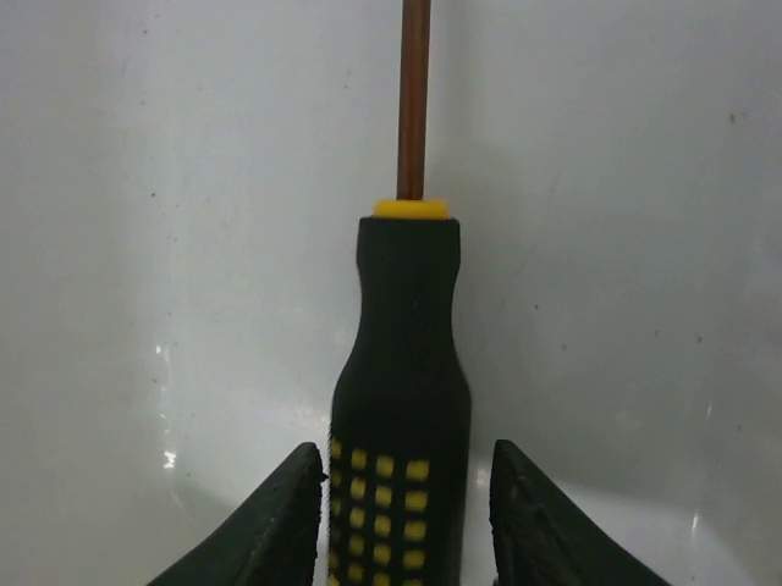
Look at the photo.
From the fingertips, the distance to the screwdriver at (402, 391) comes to two centimetres.
